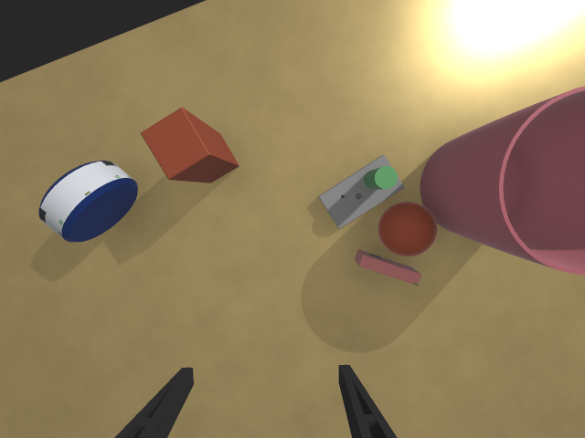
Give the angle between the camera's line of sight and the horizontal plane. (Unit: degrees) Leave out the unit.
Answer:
84
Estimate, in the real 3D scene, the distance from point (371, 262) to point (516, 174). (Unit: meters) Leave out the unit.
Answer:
0.187
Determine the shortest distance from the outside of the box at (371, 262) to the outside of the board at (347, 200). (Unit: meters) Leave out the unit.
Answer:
0.034
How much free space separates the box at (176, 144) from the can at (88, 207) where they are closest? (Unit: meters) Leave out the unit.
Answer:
0.059
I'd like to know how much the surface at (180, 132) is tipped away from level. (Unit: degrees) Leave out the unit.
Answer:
0
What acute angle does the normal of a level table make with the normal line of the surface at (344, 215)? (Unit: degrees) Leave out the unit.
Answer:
0
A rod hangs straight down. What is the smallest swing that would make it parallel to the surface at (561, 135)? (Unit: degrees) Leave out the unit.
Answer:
2
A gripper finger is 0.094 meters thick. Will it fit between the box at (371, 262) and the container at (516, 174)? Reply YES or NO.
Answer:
NO
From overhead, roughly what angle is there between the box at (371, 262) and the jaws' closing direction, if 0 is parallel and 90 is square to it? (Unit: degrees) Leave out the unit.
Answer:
19
